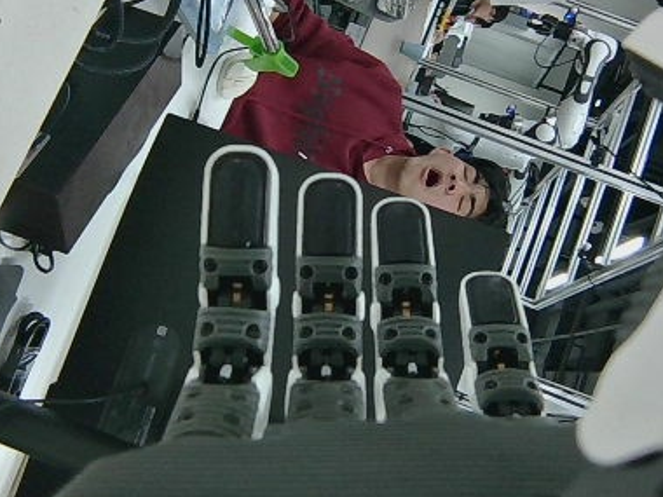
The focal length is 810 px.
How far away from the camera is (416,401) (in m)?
0.205

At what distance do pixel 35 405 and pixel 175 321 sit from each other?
123 mm

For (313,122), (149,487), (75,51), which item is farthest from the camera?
(313,122)

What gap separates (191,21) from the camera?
0.877 metres

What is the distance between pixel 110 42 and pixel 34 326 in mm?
301

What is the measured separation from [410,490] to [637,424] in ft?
0.094

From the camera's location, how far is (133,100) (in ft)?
2.255

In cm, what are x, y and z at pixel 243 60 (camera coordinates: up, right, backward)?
(26.8, -12.5, -113.8)

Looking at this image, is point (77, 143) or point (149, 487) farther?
point (77, 143)

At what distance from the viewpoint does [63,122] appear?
0.638 meters

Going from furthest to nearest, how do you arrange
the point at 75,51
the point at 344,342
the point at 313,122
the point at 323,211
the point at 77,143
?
the point at 313,122 → the point at 77,143 → the point at 75,51 → the point at 323,211 → the point at 344,342

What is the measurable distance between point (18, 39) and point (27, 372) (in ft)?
1.437

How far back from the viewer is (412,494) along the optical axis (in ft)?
0.339

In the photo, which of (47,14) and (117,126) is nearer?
(47,14)

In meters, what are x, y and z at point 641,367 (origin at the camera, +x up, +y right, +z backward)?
(-0.014, 0.038, -0.100)

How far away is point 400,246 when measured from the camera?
24.6cm

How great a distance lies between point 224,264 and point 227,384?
0.033m

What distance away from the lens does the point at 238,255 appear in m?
0.197

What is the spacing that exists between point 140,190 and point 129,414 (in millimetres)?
188

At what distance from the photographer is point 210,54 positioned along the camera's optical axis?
41.00 inches

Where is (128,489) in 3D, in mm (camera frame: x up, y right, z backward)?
(-31, -26, -106)

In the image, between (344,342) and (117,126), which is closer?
(344,342)

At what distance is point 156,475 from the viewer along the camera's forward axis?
10.7cm
